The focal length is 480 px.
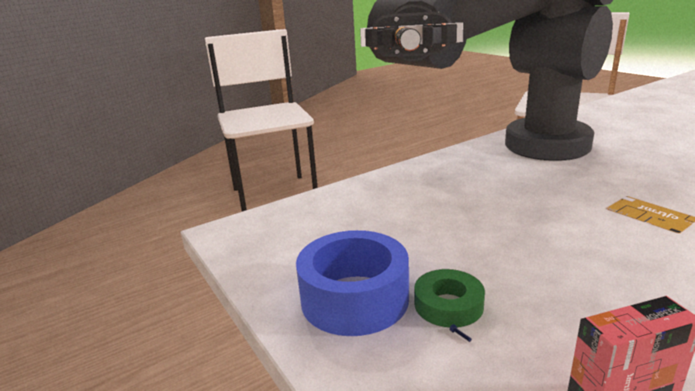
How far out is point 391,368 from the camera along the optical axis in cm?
39.5

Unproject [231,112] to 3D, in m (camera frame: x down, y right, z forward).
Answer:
(-0.443, -0.622, 2.582)

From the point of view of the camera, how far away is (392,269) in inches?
17.28

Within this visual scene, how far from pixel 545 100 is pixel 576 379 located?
532 mm

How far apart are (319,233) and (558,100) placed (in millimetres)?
438

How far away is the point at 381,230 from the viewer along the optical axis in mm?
602

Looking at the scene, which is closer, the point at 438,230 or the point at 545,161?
the point at 438,230

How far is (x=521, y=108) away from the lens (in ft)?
7.58

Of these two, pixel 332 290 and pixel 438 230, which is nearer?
pixel 332 290

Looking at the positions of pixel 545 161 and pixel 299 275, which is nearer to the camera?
pixel 299 275

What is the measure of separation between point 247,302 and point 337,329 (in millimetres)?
107

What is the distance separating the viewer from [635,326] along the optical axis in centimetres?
30.4

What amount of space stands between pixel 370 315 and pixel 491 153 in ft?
1.58

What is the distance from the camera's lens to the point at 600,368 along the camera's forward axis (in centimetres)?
30.4

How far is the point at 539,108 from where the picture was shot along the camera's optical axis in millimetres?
769

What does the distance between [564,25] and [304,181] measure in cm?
222.2

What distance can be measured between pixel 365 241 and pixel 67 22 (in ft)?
8.53

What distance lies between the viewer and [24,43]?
2278 mm

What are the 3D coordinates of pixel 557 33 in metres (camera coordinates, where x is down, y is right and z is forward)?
(-0.236, 0.306, 0.701)

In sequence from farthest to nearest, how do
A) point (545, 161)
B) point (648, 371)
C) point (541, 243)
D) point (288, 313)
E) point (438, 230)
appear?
point (545, 161) → point (438, 230) → point (541, 243) → point (288, 313) → point (648, 371)

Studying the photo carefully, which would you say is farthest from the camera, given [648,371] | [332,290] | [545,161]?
[545,161]

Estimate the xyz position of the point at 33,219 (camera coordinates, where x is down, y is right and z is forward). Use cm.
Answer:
(11.9, -158.5, 243.2)

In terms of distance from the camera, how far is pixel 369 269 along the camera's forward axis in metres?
0.51
